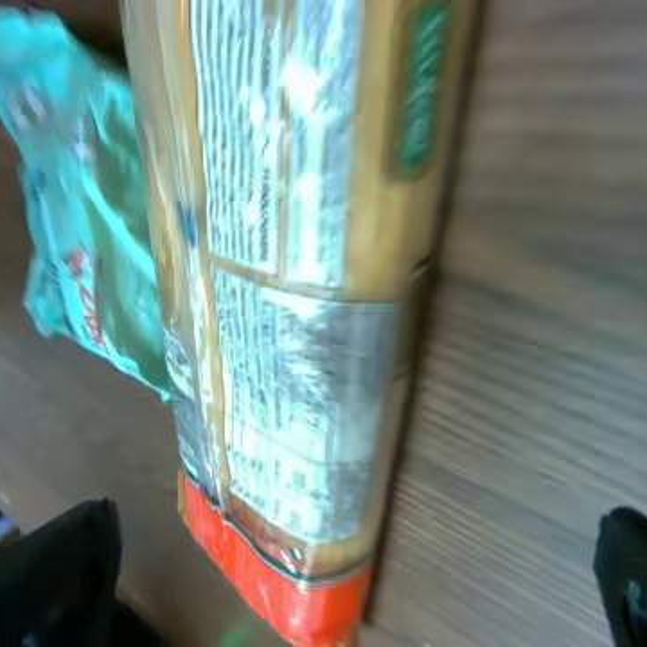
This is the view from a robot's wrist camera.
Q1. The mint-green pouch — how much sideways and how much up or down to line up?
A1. 8.7 cm to the left, then 6.2 cm up

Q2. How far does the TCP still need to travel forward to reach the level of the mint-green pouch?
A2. Around 10.7 cm

